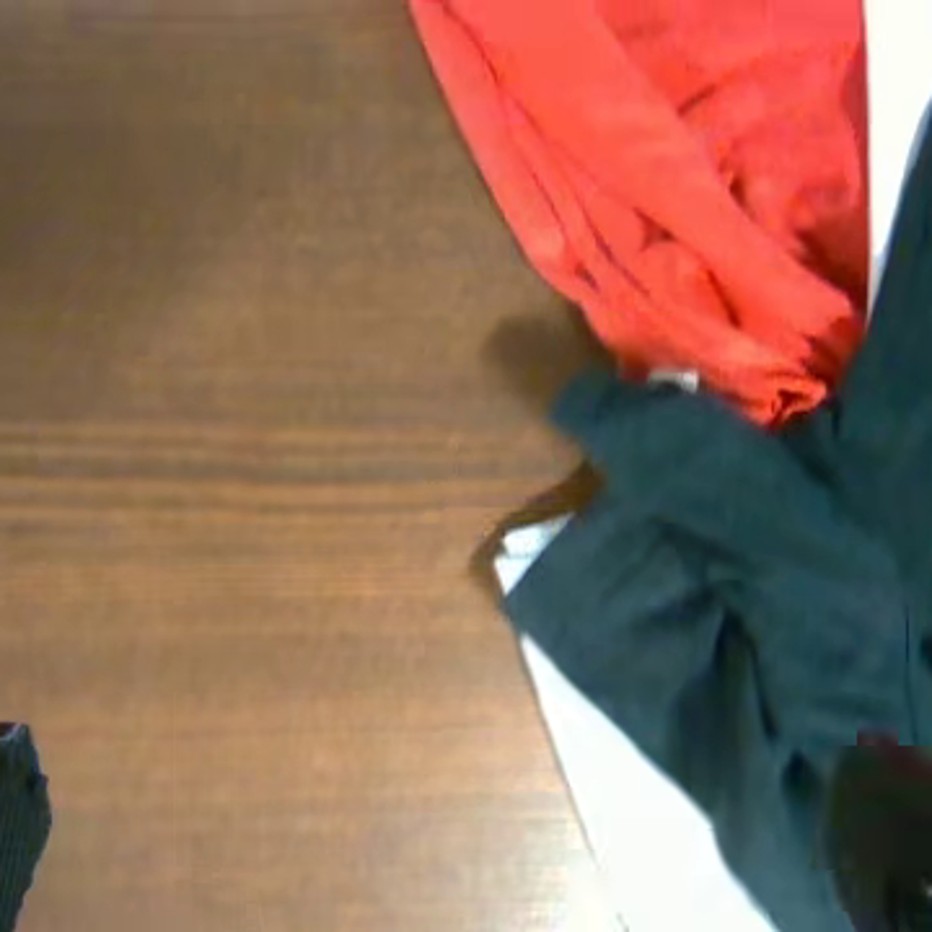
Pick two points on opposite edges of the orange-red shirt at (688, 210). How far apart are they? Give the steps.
Physical span ~ 11.9 cm
Edge pixels: (500, 210), (865, 210)
Span in the image = 865 - 500 = 365 px
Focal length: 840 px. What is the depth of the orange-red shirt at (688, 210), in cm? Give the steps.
Distance = focal length * physical span / span in the image = 840 * 11.9 / 365 = 27.4 cm
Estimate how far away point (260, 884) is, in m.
0.27
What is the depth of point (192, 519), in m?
0.28
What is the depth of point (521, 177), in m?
0.29
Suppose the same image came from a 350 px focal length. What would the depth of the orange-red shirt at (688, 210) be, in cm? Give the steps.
Distance = focal length * physical span / span in the image = 350 * 11.9 / 365 = 11.4 cm
